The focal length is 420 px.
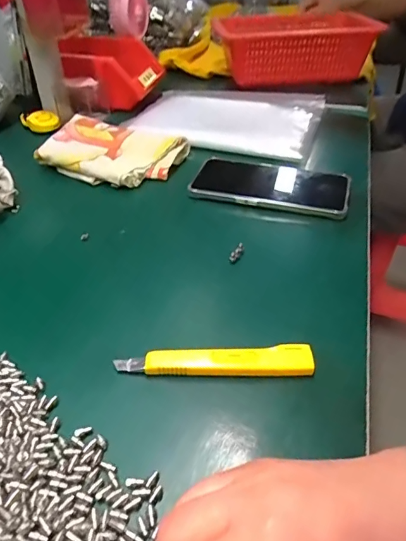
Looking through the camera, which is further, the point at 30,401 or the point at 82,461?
the point at 30,401

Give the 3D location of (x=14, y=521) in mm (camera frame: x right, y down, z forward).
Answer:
(-97, 130, 219)

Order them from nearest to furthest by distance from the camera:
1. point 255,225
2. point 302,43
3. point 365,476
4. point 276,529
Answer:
point 276,529
point 365,476
point 255,225
point 302,43

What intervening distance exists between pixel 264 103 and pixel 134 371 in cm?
46.2

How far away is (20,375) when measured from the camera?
0.29 m

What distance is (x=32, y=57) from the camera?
23.04 inches

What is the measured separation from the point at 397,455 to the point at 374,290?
1.00 metres

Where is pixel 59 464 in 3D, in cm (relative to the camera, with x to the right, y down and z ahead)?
(-8.2, 11.1, 24.3)

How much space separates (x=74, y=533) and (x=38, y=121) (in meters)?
0.55

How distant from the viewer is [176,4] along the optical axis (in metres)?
0.86

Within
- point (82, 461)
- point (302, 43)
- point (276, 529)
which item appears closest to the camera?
point (276, 529)

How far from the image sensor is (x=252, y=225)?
0.48m

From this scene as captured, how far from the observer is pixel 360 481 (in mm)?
193

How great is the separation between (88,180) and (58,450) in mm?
327

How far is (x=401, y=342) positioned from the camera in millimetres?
1227

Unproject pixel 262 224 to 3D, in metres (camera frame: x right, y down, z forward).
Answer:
(0.065, -0.051, 0.465)

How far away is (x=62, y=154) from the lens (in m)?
0.50

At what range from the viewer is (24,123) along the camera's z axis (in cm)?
61.4

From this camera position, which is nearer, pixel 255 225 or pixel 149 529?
pixel 149 529

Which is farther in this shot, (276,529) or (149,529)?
(149,529)

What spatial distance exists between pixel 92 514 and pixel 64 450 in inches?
1.68

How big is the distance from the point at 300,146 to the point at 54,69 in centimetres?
35.2

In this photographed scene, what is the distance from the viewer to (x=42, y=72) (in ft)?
1.94
